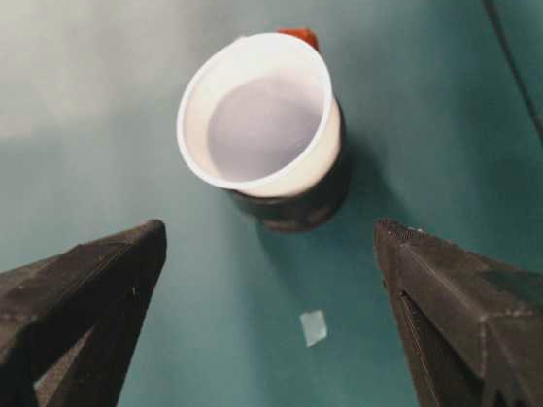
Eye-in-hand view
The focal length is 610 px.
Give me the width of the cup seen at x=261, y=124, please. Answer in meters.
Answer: 0.098m
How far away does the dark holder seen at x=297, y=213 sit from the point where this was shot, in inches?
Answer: 12.4in
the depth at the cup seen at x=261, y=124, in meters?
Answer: 0.323m
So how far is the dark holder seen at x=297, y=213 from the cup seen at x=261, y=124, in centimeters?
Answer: 5.2cm
